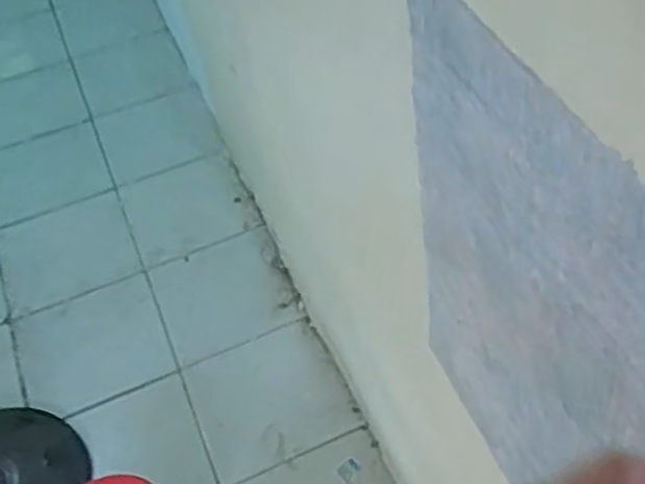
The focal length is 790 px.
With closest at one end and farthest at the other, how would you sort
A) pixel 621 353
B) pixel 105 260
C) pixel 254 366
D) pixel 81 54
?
pixel 621 353 → pixel 254 366 → pixel 105 260 → pixel 81 54

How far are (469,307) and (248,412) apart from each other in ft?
3.648

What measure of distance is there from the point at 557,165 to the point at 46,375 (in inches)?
61.51

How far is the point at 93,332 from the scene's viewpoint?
1.775 metres

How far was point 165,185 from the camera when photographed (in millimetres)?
2000

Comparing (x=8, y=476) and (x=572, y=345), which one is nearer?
(x=572, y=345)

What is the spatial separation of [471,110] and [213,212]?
154.6cm

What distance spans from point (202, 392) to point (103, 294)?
0.339 meters

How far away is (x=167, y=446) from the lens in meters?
1.598

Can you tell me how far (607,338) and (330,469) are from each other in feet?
3.976

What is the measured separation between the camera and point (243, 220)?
74.97 inches

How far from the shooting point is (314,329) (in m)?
1.716

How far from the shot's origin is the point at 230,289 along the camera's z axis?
1.792 metres

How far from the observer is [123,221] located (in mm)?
1965

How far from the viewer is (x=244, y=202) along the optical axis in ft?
6.360

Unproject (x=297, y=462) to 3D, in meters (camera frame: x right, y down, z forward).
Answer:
(-0.046, 0.425, 1.526)

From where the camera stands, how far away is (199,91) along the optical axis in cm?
224.4

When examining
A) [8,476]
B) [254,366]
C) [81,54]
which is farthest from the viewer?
[81,54]

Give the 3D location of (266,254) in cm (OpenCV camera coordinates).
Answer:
(-12.3, 3.1, 184.9)

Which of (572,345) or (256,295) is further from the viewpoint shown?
(256,295)

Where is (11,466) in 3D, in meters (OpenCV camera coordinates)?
(-0.573, 0.423, 1.565)

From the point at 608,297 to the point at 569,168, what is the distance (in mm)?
61

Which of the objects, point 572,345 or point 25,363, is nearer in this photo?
point 572,345
